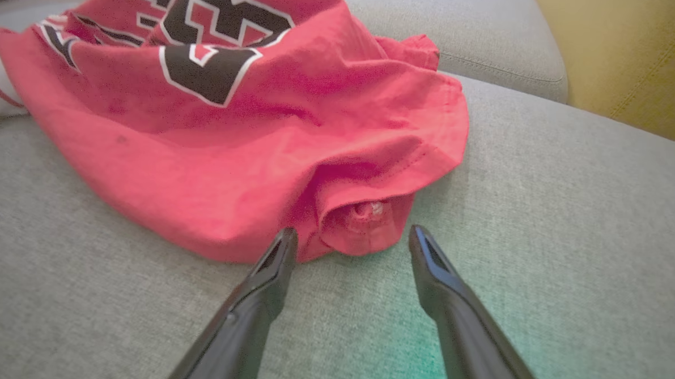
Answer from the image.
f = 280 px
Prompt: Say the depth of point x=552, y=343. [cm] No need to be exact.
Response: around 10 cm

Prompt: How far off is point x=551, y=69 from whoever took this picture? [cm] No need to be exact.
Response: around 43 cm

Prompt: Where along the depth axis is point x=47, y=35, counting from the camera? [cm] No need to be exact.
Response: around 17 cm

Prompt: Looking at this photo, what's the depth of point x=632, y=221? [cm] No need to be exact.
Response: around 15 cm

Prompt: i need the depth for point x=540, y=192
[cm] No need to be exact.
Response: around 16 cm

